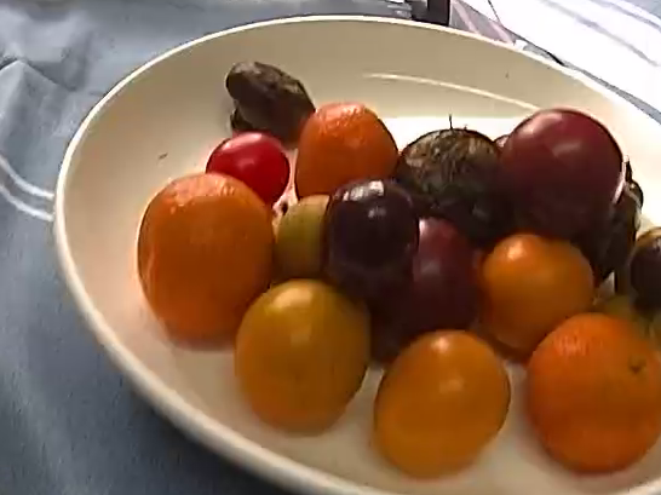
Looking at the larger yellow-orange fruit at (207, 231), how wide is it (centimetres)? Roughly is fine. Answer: roughly 4 cm
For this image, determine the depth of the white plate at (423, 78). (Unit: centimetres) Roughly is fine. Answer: Maybe 33 cm.
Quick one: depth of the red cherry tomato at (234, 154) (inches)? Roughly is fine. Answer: About 10 in.
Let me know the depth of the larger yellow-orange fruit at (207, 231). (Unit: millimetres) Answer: Roughly 201 mm from the viewpoint.
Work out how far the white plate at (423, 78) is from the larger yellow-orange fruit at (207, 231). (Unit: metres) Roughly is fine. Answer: Estimated: 0.18 m.
